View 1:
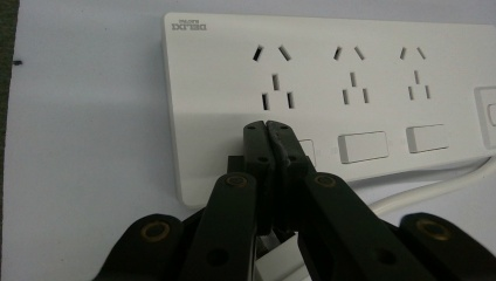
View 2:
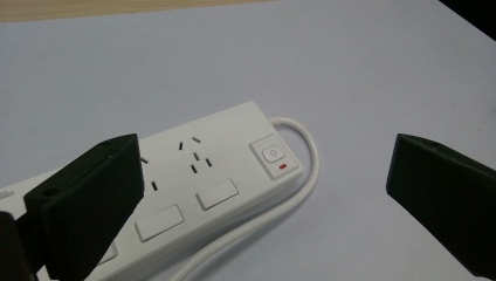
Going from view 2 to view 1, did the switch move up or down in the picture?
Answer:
up
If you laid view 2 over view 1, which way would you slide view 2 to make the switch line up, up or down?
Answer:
up
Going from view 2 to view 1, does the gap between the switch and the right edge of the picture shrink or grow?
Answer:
shrink
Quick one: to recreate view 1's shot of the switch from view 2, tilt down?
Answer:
yes
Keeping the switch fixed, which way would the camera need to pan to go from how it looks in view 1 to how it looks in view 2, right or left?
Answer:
right
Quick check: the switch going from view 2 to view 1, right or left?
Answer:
right
